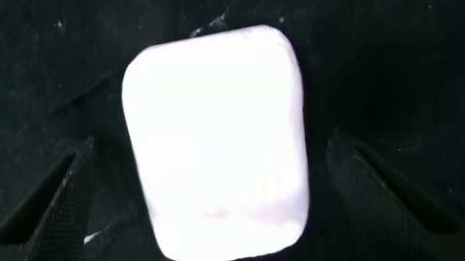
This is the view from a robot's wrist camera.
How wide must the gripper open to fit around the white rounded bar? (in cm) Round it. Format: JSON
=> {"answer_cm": 6}
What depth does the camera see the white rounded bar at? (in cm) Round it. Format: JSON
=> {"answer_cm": 10}
